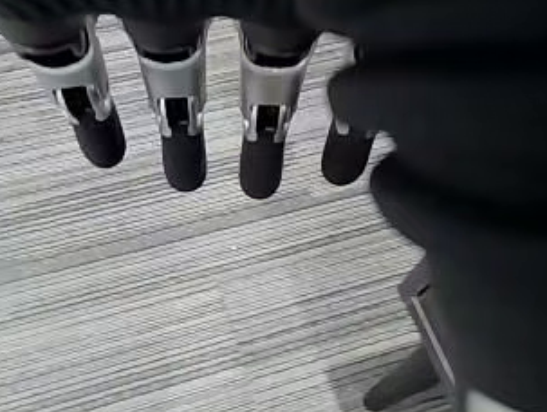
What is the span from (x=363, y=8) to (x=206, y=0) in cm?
2.7

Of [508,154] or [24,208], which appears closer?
[508,154]

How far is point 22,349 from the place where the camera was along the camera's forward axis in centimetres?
56.6

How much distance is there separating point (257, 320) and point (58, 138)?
1.104 feet

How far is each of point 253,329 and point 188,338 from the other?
71 millimetres

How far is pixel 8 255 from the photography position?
614mm

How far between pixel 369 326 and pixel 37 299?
1.199 feet

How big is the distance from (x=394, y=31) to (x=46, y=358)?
589mm

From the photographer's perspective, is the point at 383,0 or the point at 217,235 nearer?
the point at 383,0

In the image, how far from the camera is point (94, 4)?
0.082m

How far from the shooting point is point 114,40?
0.789 m

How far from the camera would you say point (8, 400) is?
1.776 feet

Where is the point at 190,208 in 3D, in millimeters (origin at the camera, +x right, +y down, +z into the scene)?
(-100, 4, 674)

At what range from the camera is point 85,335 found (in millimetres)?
582

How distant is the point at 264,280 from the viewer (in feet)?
2.096

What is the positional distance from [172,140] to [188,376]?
17.25 inches

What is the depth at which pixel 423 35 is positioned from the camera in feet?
0.195

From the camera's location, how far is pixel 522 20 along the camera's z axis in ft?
0.178

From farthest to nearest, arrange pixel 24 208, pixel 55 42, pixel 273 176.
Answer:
pixel 24 208
pixel 273 176
pixel 55 42

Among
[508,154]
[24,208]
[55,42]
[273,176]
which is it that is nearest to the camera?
[508,154]

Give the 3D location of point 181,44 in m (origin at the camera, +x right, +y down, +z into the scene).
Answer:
(-0.021, -0.035, 0.129)

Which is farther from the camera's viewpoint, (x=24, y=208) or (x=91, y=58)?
(x=24, y=208)

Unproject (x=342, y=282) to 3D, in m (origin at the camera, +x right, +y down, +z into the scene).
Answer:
(0.078, 0.089, 0.650)
